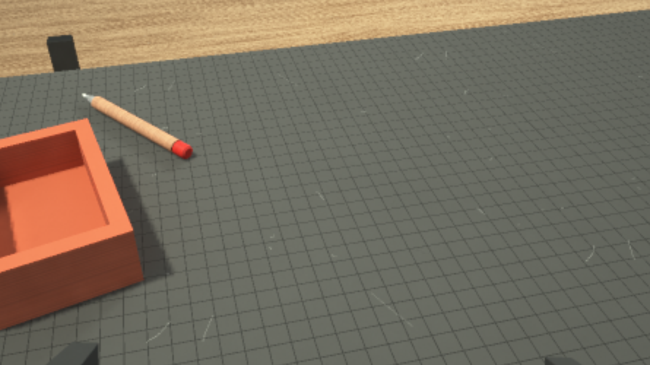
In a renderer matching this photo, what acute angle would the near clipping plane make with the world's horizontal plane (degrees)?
50 deg.
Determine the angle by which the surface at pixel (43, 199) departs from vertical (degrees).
90 deg.
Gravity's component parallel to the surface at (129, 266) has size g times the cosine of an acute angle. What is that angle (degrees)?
0 deg.
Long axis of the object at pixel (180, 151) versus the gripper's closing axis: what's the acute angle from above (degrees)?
39 deg.
